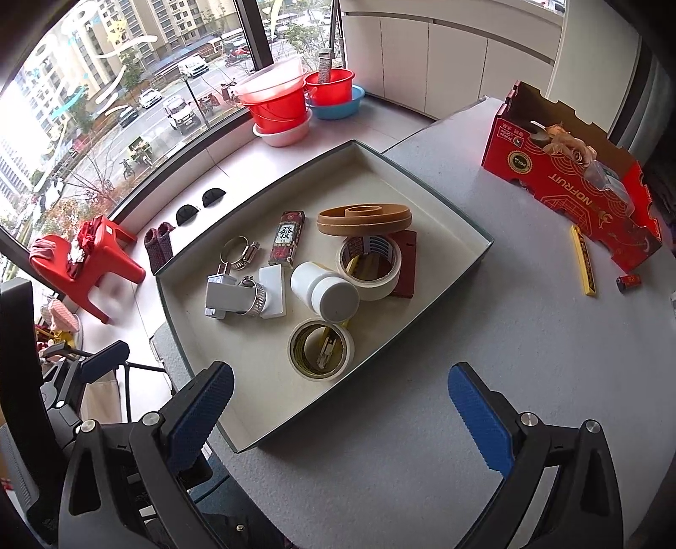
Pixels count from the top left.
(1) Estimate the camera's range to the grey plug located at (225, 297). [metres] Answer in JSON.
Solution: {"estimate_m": 0.218}
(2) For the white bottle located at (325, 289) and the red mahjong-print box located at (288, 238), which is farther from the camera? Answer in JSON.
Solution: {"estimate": "red mahjong-print box"}
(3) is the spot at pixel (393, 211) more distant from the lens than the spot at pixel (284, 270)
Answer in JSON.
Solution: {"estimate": false}
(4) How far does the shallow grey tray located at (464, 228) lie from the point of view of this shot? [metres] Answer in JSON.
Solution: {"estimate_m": 0.231}
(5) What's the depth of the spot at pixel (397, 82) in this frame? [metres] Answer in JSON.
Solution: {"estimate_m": 1.065}
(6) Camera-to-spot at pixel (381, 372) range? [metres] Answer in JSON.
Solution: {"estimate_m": 0.210}
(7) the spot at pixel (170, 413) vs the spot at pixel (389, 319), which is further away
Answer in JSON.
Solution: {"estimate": "spot at pixel (389, 319)"}
